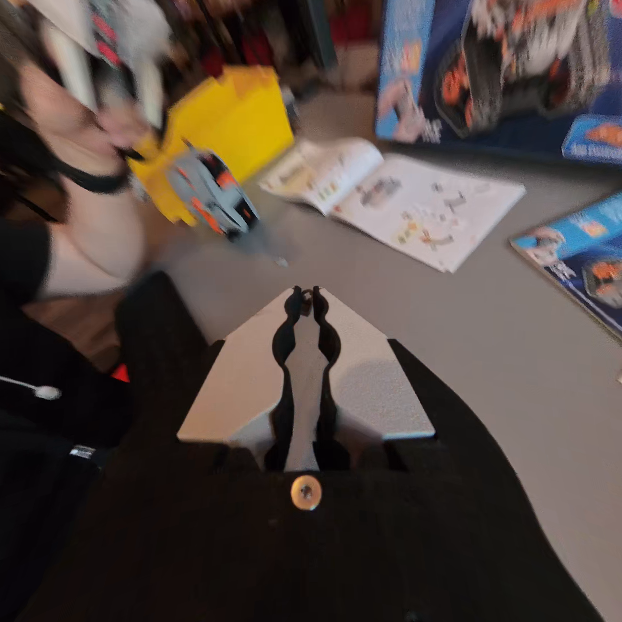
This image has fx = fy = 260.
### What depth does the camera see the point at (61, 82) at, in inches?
6.7 in.

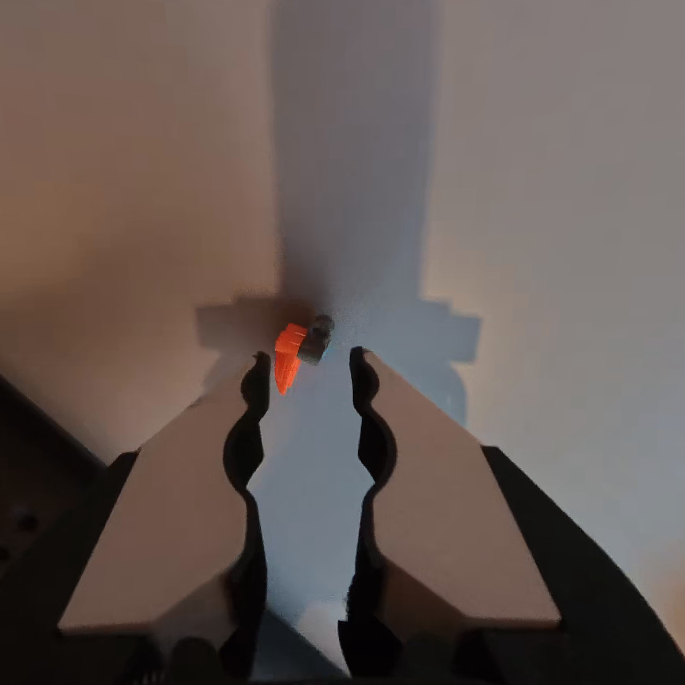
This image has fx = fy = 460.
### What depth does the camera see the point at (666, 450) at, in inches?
6.5 in.

